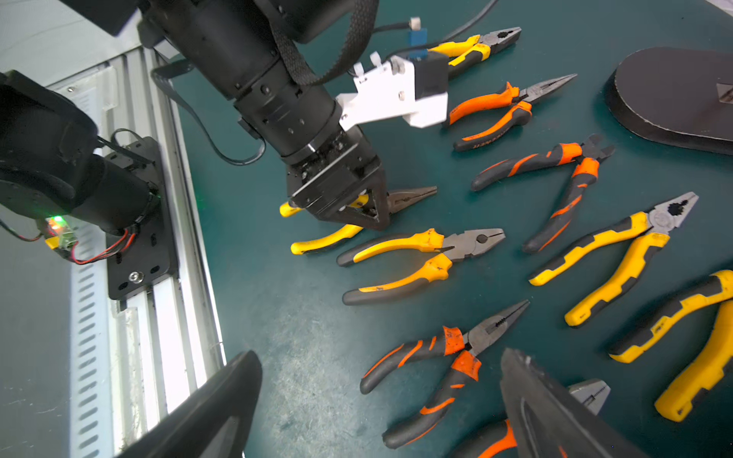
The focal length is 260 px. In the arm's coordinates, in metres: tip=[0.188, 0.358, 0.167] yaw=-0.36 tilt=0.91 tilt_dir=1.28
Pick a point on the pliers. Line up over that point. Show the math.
Pliers: at (454, 342)
Going straight down, the gripper lands at: (389, 362)
Offset right in the picture ≈ 0.058 m
Offset up in the picture ≈ 0.016 m
Picture right, in the arm's axes = (cos(yaw), sin(yaw)) = (cos(-0.36), sin(-0.36)) = (0.936, -0.352)
Picture up, in the arm's axes = (-sin(yaw), cos(yaw)) = (0.352, 0.936)
Move = offset right × picture right + offset up × picture up = 0.058 × (0.936, -0.352) + 0.016 × (0.352, 0.936) = (0.060, -0.005) m
New position = tip + move = (0.188, 0.358) + (0.060, -0.005) = (0.248, 0.353) m
Length of the move = √(0.060² + (-0.005)²) = 0.060 m
Lined up before moving (within 0.02 m)? 0.060 ≥ 0.02, so no
